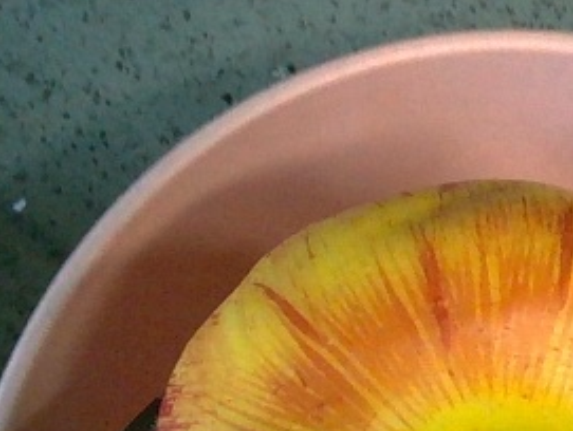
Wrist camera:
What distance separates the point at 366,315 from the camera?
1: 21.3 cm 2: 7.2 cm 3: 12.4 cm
2
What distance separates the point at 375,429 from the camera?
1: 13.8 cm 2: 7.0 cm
2
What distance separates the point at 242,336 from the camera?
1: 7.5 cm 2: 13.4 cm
1
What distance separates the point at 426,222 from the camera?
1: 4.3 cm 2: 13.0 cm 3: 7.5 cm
3
